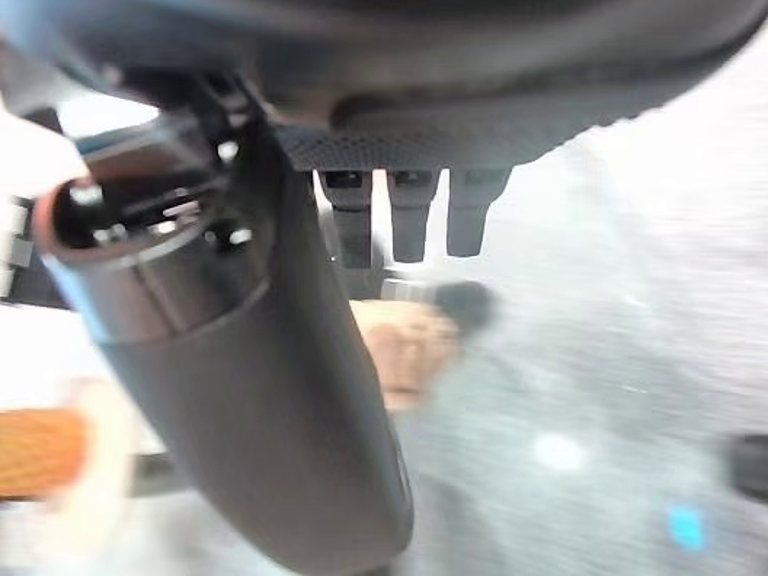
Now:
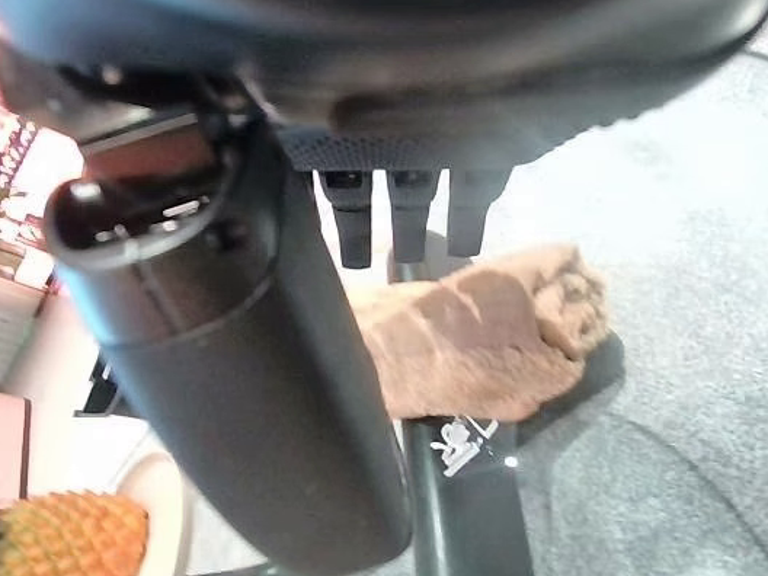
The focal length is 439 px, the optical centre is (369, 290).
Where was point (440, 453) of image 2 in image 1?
hidden
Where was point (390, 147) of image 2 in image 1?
on the gripper
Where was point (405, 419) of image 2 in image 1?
hidden
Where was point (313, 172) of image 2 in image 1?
on the gripper
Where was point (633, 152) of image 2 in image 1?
hidden
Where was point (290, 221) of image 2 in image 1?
on the gripper
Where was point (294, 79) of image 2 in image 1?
on the gripper
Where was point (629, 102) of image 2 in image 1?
on the gripper
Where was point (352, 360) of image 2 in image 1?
on the gripper
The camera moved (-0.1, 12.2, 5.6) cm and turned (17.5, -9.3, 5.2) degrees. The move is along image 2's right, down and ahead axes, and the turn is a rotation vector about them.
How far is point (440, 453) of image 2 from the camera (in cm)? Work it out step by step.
Same point in image 1: hidden, so can't triangulate
Depth ≈ 27.3 cm
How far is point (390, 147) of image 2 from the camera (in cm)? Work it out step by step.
Same point in image 1: it moves with the camera, so can't triangulate
Depth ≈ 6.8 cm
